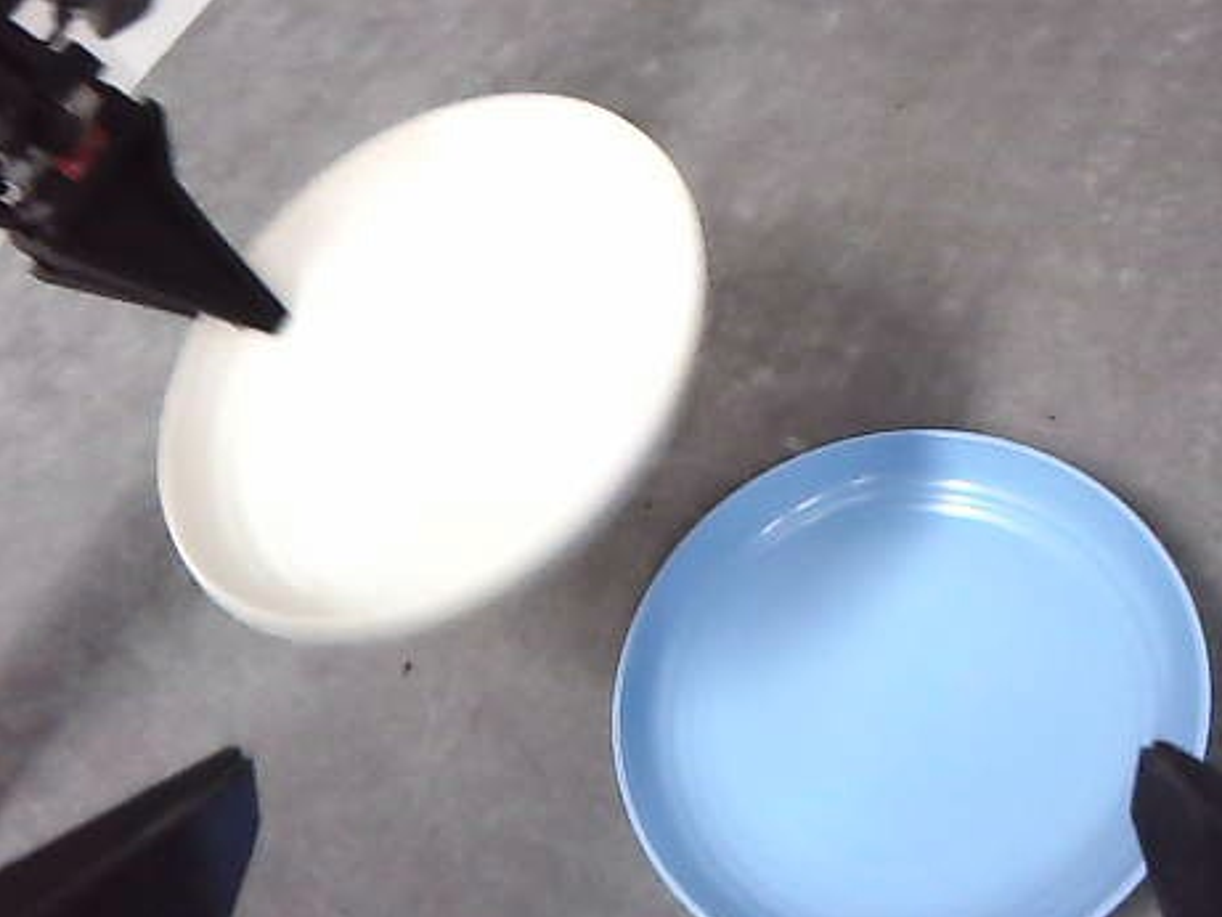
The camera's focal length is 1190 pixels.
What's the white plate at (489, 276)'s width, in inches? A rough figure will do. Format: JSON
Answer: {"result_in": 8}
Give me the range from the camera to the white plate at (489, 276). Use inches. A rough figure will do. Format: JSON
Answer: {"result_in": 16}
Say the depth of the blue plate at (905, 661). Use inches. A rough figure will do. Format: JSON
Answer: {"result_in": 17}
